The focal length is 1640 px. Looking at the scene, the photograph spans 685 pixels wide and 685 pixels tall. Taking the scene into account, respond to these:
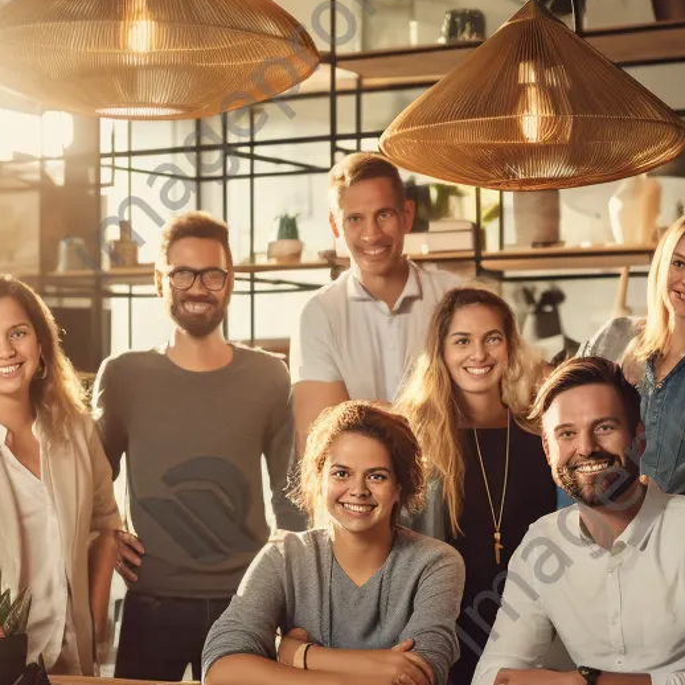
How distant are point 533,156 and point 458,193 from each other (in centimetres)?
290

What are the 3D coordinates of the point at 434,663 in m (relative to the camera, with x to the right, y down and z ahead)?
(0.16, 0.55, 2.78)

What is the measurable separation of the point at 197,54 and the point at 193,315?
905 millimetres

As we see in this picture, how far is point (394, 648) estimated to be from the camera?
2.77 metres

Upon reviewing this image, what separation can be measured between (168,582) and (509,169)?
1.21 meters

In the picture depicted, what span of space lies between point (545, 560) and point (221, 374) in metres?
1.28

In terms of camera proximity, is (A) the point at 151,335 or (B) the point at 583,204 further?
(A) the point at 151,335

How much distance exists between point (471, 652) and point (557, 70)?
1.14 metres

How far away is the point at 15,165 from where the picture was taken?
693 centimetres

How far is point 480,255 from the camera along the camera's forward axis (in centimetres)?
555

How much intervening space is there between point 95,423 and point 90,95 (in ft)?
2.85

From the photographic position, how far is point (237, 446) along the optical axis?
12.3ft

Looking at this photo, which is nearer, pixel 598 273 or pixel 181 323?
pixel 181 323

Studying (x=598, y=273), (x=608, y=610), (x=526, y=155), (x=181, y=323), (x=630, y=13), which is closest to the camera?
(x=608, y=610)

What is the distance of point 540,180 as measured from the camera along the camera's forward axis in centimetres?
321

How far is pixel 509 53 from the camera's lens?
2.83 metres

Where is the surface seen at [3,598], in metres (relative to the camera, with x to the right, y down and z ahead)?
(-0.55, 0.42, 2.66)

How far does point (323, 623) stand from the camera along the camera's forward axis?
2.89 m

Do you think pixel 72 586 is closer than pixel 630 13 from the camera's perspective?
Yes

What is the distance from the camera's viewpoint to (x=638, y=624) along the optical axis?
2607 millimetres

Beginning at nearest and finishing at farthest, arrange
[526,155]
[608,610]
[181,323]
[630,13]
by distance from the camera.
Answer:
[608,610], [526,155], [181,323], [630,13]

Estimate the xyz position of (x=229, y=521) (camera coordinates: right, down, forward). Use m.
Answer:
(-0.26, 0.41, 3.70)

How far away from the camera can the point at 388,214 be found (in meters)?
3.79
